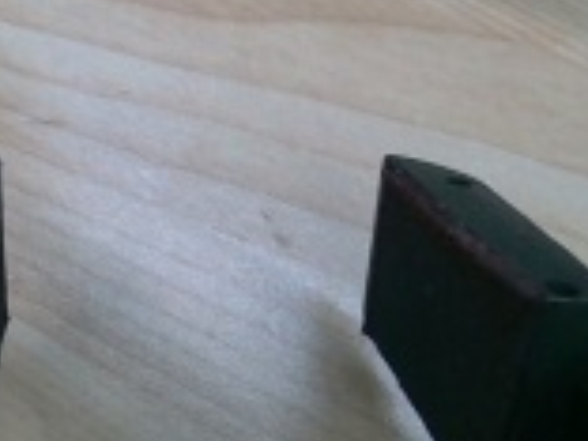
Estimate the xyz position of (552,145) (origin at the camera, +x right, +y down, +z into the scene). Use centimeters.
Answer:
(4.1, -1.2, 14.3)

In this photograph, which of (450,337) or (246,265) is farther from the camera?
(246,265)

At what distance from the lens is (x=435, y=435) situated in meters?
0.091

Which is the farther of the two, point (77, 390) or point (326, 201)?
point (326, 201)

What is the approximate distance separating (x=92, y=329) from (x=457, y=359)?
0.177 ft

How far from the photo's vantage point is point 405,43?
148mm

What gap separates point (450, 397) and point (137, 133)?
0.225 ft

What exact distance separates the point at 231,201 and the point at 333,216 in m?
0.016

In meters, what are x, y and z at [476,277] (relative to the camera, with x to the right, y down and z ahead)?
(0.017, 0.005, 0.082)

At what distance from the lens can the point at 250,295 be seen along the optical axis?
123 millimetres

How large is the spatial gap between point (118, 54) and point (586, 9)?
8.3cm

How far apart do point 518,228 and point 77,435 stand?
2.46 inches

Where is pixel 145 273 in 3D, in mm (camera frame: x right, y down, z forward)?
(-22, 8, 122)

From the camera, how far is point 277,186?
0.432 ft

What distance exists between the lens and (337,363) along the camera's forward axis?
0.120 m

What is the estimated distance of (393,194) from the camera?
98 millimetres

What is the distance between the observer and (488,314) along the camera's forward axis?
0.264 feet

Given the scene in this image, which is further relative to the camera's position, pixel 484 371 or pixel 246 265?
pixel 246 265

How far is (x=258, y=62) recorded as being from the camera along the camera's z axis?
14.2 centimetres

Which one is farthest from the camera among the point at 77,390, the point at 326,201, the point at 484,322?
the point at 326,201

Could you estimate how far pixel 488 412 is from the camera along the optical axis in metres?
0.081

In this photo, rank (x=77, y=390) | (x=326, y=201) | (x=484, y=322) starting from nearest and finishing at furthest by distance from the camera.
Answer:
1. (x=484, y=322)
2. (x=77, y=390)
3. (x=326, y=201)
